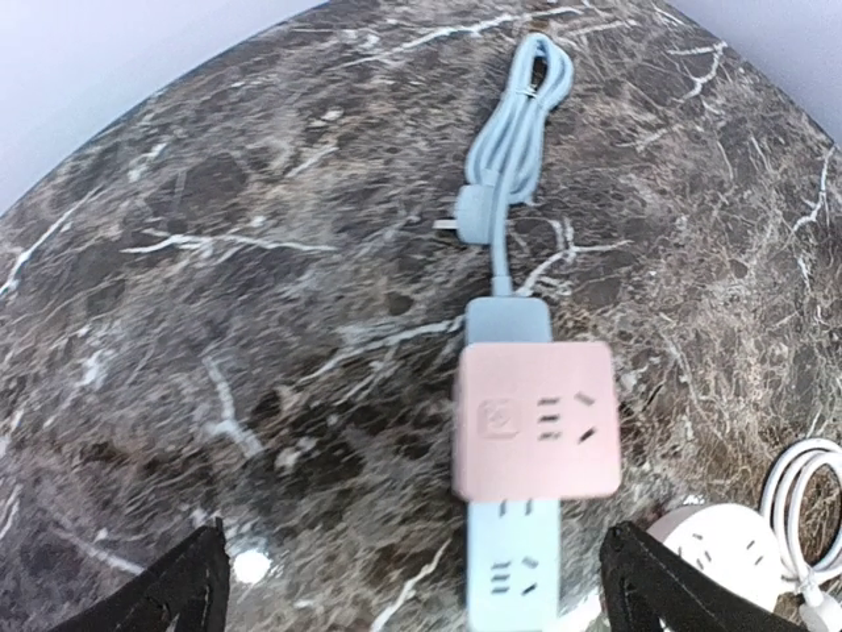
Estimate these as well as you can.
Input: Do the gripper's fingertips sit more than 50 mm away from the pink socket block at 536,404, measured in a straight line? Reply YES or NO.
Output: YES
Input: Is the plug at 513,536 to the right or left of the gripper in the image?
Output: right
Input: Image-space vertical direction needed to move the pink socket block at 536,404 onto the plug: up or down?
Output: down
